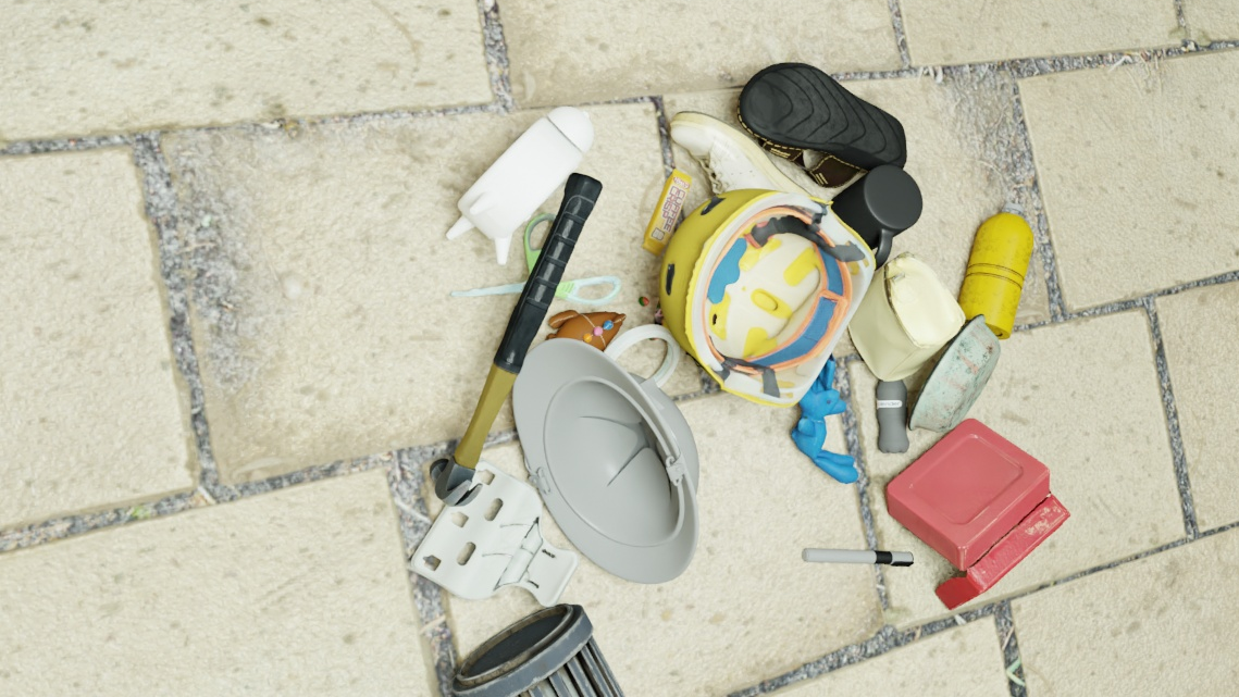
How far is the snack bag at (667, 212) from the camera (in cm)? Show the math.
Edge pixels: (683, 171), (650, 253)
Actual size ≈ 9.6 cm
Size in the image = √((683 − 650)² + (253 − 171)²) = 88 px
Focal length ≈ 1000 px
Depth = focal length × actual size ÷ size in the image = 1000 × 9.6 ÷ 88 = 109.1 cm
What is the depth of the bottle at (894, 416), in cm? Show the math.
Edge pixels: (890, 381), (893, 453)
Actual size ≈ 8.4 cm
Size in the image = √((893 − 890)² + (453 − 381)²) = 72 px
Depth = focal length × actual size ÷ size in the image = 1000 × 8.4 ÷ 72 = 116.7 cm
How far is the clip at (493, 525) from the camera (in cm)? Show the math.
Edge pixels: (440, 511), (567, 582)
Actual size ≈ 14.3 cm
Size in the image = √((567 − 440)² + (582 − 511)²) = 145 px
Depth = focal length × actual size ÷ size in the image = 1000 × 14.3 ÷ 145 = 98.6 cm
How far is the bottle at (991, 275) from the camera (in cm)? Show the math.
Edge pixels: (1017, 214), (988, 328)
Actual size ≈ 14.5 cm
Size in the image = √((1017 − 988)² + (328 − 214)²) = 118 px
Depth = focal length × actual size ÷ size in the image = 1000 × 14.5 ÷ 118 = 122.9 cm
